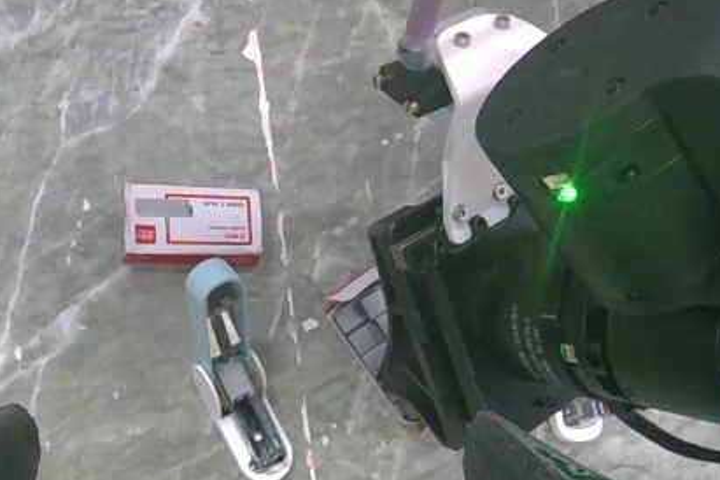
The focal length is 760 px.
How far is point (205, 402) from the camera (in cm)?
36.6
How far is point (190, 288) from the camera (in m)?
0.32
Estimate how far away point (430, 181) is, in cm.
43.8
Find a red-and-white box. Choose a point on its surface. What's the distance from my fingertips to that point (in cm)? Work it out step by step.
Where the fingertips would meet: pixel (247, 423), depth ≈ 14.9 cm
Red-and-white box: pixel (190, 223), depth ≈ 37.6 cm
Ahead = object depth - fingertip depth = 37.6 - 14.9 = 22.7 cm
Right of the fingertips ≈ -3.8 cm
Down from the fingertips ≈ -7.2 cm
Distance = √(ahead² + right² + down²) = √(22.7² + (-3.8)² + (-7.2)²) = 24.1 cm
